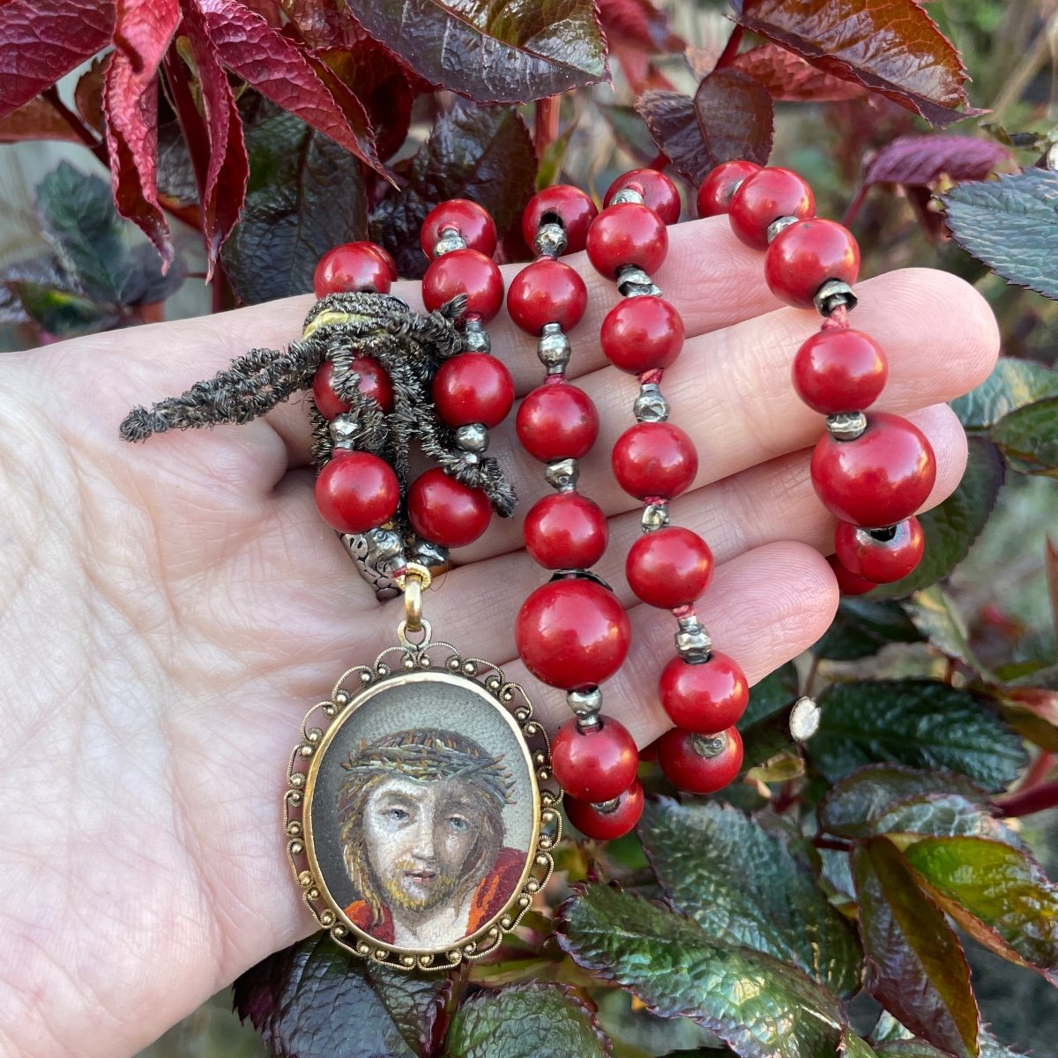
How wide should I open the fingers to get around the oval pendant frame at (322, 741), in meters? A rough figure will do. I'd estimate 0.03 meters.
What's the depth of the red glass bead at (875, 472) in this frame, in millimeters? Estimated at 165 millimeters.
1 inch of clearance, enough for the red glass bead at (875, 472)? Yes.
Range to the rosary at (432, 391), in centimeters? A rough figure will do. The rosary at (432, 391) sits about 18 centimeters away.
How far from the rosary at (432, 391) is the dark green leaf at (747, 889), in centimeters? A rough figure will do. About 7 centimeters.
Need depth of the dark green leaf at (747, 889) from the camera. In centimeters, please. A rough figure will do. It's 18 centimeters away.
